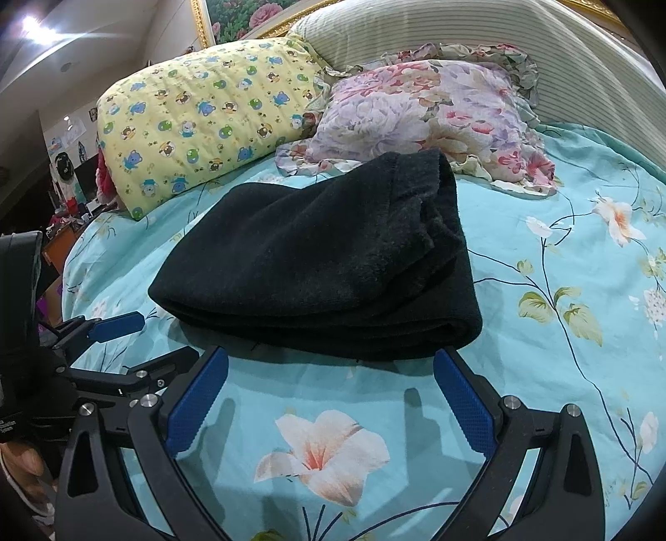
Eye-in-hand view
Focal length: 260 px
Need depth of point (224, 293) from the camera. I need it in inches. 5.7
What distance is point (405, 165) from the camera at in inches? 5.8
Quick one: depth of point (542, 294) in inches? 5.9
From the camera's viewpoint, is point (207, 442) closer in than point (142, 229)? yes
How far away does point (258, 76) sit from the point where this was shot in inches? 15.6
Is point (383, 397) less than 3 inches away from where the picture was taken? no
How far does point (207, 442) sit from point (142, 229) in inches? 15.0
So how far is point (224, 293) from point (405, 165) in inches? 5.4
